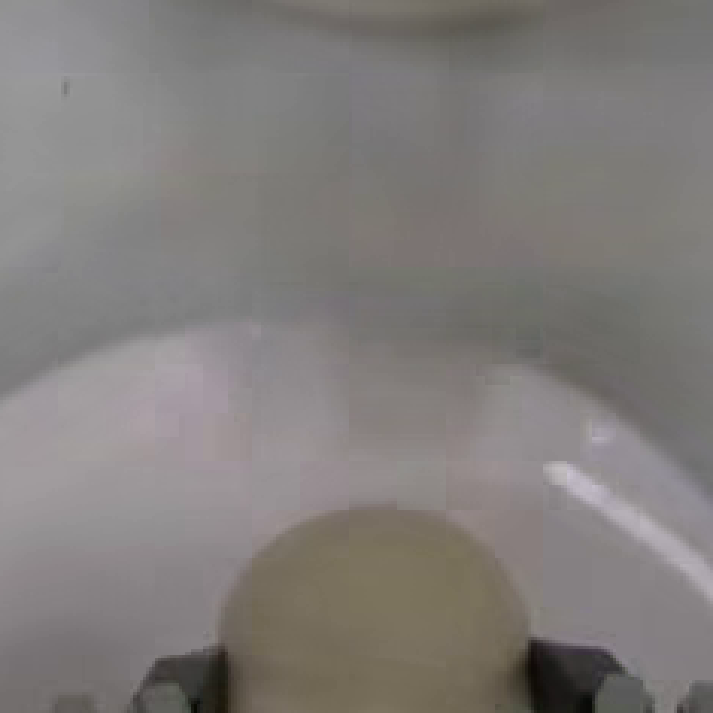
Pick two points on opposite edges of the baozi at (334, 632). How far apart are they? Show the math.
Actual size ≈ 7.2 cm
Edge pixels: (219, 635), (529, 627)
Apparent size = √((529 − 219)² + (635 − 627)²) = 310 px
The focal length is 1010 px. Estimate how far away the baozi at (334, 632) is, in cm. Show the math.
Depth = focal length × actual size ÷ apparent size = 1010 × 7.2 ÷ 310 = 23.5 cm
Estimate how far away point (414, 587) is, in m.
0.234
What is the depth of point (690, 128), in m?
0.368
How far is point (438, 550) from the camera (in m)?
0.239
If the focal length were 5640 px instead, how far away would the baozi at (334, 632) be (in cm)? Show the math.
Depth = focal length × actual size ÷ apparent size = 5640 × 7.2 ÷ 310 = 131.0 cm
